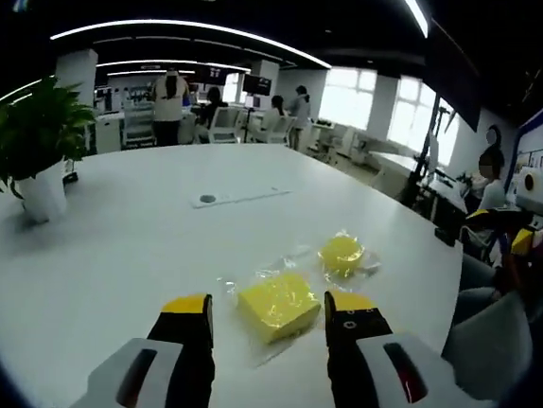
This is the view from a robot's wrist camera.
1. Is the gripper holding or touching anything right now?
Nothing clearly gripped
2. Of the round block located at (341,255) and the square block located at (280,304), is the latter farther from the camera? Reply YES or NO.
NO.
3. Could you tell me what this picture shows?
Two gripper fingers with yellow tips reach over a white table holding two yellow items in clear plastic, with a potted plant to the left and people in an office behind.
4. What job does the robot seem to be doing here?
It seems to be reaching to pick up one of the wrapped items on the table.
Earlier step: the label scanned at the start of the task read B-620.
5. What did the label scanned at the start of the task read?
B-620
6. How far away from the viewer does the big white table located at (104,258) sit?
~249 millimeters.
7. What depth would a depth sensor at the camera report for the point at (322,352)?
~201 millimeters.
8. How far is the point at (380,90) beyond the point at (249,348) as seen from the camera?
~3732 millimeters.
